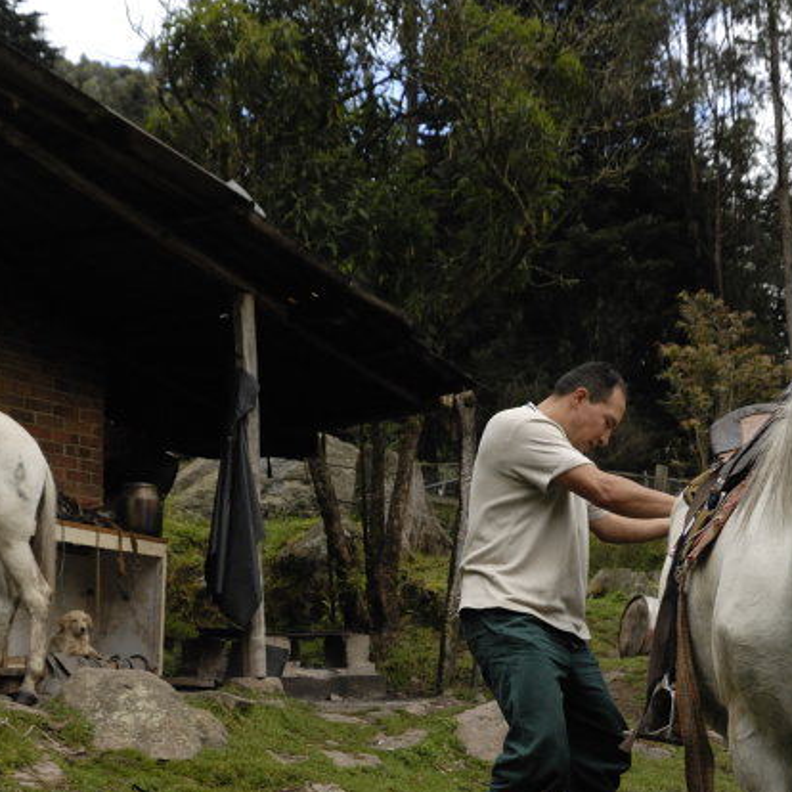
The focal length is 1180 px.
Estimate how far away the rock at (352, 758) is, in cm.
693.4
